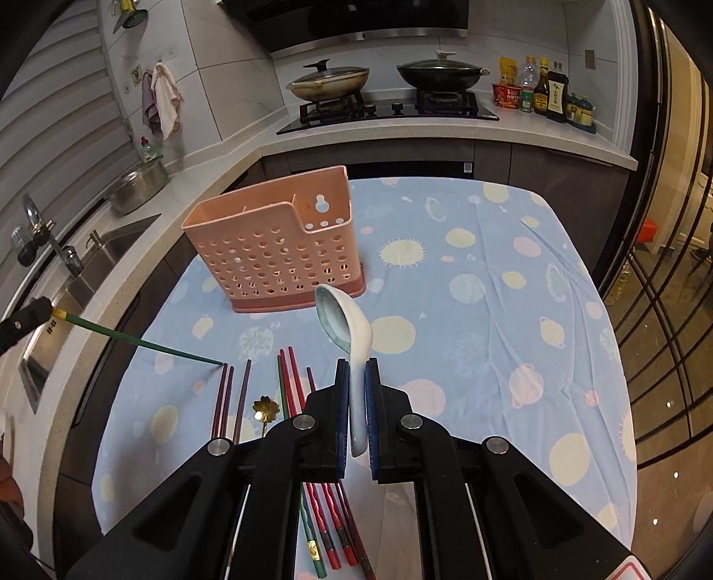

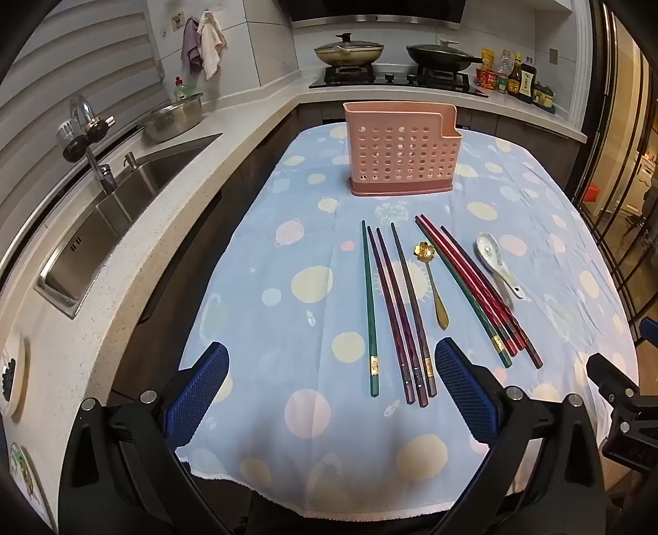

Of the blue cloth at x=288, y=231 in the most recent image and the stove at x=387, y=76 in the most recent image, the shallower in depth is the blue cloth.
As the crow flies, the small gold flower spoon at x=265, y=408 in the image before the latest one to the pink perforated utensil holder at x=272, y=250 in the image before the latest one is 16 cm.
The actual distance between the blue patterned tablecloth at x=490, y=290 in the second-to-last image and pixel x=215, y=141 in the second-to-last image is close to 97 cm.
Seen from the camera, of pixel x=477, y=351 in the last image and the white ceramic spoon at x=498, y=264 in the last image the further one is the white ceramic spoon at x=498, y=264 in the last image.
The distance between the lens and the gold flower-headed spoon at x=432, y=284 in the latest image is 28 cm.
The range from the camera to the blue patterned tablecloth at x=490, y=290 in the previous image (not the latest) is 31 cm.
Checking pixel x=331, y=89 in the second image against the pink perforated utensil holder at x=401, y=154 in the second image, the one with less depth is the pink perforated utensil holder at x=401, y=154 in the second image.
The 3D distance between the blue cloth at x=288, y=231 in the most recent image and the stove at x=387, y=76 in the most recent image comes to 90 cm.
